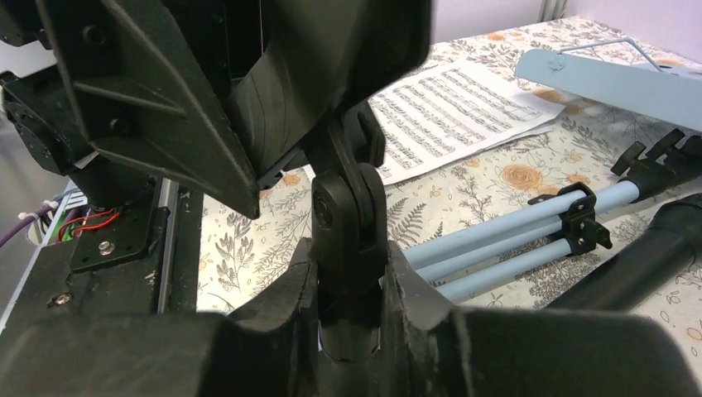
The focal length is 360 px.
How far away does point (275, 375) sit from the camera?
0.190 feet

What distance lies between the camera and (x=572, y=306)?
9.31 inches

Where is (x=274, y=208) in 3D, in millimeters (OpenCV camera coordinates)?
(-84, 6, 376)

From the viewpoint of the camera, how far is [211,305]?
297 mm

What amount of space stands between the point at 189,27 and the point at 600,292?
283 mm

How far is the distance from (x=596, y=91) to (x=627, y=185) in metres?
0.109

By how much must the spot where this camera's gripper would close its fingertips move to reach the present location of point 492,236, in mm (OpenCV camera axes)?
(105, 8, 120)

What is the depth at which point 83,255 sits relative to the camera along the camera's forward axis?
1.113 ft

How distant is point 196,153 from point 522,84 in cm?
52.2

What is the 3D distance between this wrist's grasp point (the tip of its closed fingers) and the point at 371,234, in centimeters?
4.4

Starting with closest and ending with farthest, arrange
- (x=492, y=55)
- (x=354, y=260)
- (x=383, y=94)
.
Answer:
(x=354, y=260) < (x=383, y=94) < (x=492, y=55)

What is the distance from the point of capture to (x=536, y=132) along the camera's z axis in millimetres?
425

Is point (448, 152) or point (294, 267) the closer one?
point (294, 267)

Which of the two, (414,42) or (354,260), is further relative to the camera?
(354,260)

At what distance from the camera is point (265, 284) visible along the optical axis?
30.8 centimetres

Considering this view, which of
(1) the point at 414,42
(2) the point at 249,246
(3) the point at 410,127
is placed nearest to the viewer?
(1) the point at 414,42

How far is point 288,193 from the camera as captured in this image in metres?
0.392

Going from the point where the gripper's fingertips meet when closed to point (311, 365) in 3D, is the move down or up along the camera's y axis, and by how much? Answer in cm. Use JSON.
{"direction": "down", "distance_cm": 2.7}

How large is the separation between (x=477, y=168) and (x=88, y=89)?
353mm

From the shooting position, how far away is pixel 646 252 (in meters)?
0.253

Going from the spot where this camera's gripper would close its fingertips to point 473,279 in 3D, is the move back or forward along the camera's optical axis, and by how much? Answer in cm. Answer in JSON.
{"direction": "forward", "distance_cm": 12.4}

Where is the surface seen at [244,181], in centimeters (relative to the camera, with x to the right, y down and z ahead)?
(-3.0, -0.6, 9.8)

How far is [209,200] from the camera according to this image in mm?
397

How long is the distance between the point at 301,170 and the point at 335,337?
313 mm

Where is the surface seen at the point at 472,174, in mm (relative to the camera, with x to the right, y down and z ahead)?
(127, -31, 385)

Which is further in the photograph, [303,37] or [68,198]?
[68,198]

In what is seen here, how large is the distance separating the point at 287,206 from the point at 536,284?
0.795 ft
